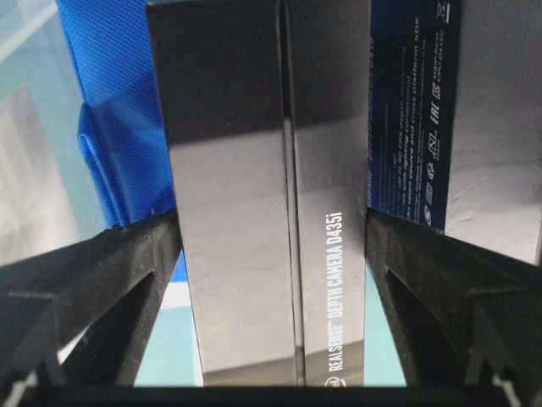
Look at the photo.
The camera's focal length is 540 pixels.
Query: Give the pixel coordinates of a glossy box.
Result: [267, 213]
